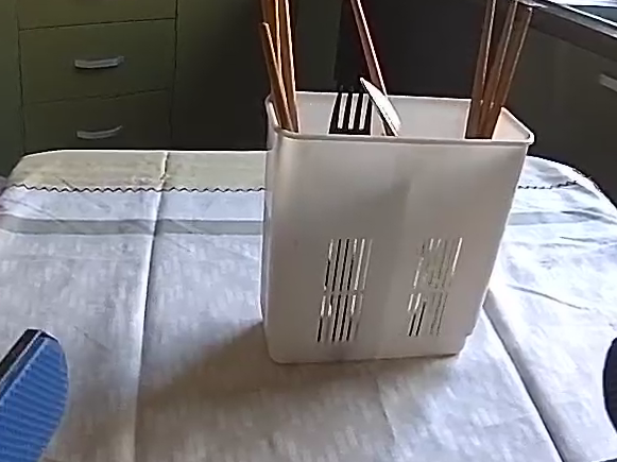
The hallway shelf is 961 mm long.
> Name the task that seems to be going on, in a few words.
Sorting utensils into a holder
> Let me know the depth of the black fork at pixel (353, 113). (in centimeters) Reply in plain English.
The camera sees the black fork at pixel (353, 113) at a depth of 38.3 cm.
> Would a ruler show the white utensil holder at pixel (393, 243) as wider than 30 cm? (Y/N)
N.
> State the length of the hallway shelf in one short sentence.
The hallway shelf is 961 mm long.
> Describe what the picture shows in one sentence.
A white plastic holder with chopsticks and a fork in it stands on a cloth-covered table, with green drawers behind and blue gripper fingers at the edges.
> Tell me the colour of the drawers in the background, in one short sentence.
The drawers are green.
